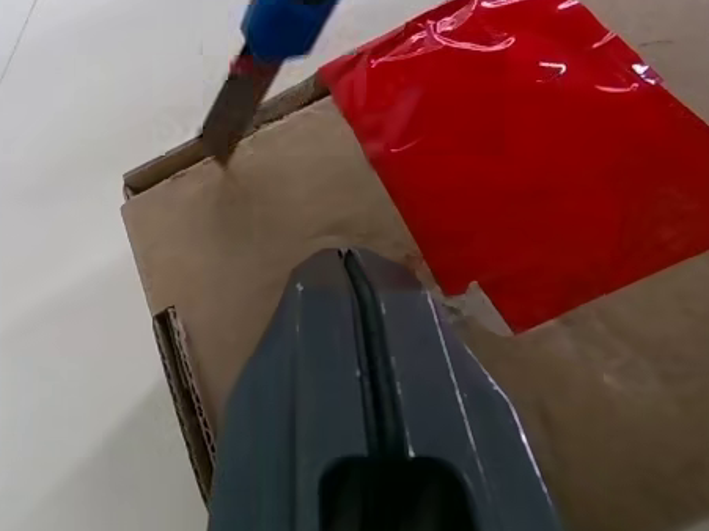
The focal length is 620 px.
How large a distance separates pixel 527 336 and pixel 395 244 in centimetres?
2.6

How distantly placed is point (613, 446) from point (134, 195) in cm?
9.9

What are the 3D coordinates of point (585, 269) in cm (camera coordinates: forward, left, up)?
(9.2, -3.3, 0.0)

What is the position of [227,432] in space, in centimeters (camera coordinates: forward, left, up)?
(6.2, 1.3, -1.7)

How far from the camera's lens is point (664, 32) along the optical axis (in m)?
0.117

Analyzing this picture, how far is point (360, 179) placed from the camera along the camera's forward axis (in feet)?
0.369

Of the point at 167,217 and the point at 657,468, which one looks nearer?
the point at 657,468

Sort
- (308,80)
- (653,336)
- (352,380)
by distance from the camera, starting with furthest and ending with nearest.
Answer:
(308,80) → (653,336) → (352,380)

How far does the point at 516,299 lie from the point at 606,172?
0.026 metres

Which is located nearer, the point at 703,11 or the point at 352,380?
the point at 352,380

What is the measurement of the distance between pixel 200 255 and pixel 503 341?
0.183 ft

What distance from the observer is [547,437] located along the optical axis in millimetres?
89

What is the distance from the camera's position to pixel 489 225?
0.099 meters

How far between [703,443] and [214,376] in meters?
0.072

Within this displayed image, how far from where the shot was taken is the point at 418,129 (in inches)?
4.42

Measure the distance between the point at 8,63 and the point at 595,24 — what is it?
0.269m

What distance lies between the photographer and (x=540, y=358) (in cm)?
9.4

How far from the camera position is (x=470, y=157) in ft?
0.349

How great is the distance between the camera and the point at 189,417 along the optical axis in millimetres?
106

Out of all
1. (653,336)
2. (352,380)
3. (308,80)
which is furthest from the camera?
(308,80)

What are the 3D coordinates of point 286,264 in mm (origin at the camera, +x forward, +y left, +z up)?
(110, 12, 0)

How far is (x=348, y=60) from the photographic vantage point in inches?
4.99
